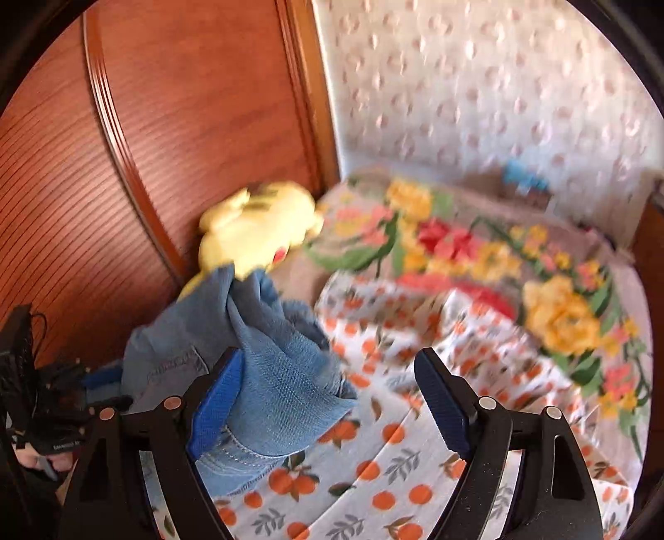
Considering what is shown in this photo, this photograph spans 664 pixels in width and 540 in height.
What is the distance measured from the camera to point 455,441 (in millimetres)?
69

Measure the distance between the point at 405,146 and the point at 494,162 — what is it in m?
0.611

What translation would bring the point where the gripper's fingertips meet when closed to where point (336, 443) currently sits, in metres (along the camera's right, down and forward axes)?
(0.003, 0.102, 0.060)

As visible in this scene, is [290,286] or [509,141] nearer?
[290,286]

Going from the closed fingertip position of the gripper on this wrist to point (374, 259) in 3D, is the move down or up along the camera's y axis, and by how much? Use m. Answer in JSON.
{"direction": "up", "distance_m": 0.101}

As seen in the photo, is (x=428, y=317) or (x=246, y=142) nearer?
(x=428, y=317)

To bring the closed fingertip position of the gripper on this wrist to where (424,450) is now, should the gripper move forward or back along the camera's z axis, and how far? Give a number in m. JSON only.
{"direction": "forward", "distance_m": 0.042}

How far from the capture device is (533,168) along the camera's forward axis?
3.442 ft

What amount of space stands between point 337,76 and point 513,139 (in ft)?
4.031

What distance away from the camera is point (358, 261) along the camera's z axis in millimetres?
675

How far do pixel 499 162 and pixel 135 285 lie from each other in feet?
6.026

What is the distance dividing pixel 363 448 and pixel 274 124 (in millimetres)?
912

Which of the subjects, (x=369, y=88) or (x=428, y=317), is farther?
(x=369, y=88)

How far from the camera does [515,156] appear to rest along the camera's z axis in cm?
108.7

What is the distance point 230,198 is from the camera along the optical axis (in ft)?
2.166

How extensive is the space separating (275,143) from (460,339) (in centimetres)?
81.7

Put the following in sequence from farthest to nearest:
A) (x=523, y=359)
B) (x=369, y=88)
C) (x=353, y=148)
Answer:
(x=353, y=148)
(x=369, y=88)
(x=523, y=359)

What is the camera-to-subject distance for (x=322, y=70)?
1.356m

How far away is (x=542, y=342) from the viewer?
0.443m

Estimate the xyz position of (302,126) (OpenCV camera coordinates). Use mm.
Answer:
(-109, -596, 844)

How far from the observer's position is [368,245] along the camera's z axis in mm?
722

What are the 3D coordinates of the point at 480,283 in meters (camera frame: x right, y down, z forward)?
(0.397, 0.002, 0.598)

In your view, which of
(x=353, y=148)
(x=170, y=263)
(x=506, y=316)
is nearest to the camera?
(x=506, y=316)

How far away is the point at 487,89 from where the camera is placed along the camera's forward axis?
91.8 cm

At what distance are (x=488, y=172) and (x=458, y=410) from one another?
1.684 m

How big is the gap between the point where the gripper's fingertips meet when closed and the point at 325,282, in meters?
0.496

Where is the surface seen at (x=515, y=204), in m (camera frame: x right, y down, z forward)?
(1.015, -0.436, 1.096)
